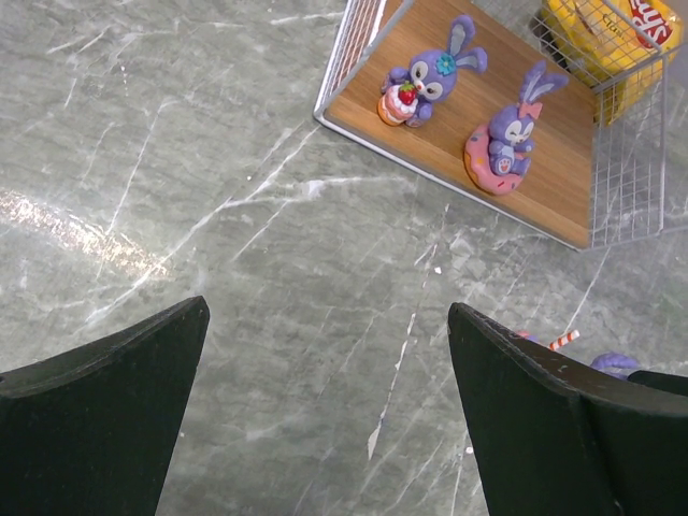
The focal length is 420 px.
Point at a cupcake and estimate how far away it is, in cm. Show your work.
Position in the image: (398, 104)
Edge pixels: (378, 113), (417, 94)
Apparent size = √((417 - 378)² + (113 - 94)²) = 43 px
True size ≈ 3.2 cm
Depth = focal length × true size / apparent size = 420 × 3.2 / 43 = 31.3 cm
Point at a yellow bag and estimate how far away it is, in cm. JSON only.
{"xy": [600, 47], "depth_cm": 44.2}
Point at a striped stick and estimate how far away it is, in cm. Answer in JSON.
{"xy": [564, 339], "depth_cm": 38.6}
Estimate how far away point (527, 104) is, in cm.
32.2
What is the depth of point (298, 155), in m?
0.31
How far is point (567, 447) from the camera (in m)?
0.07
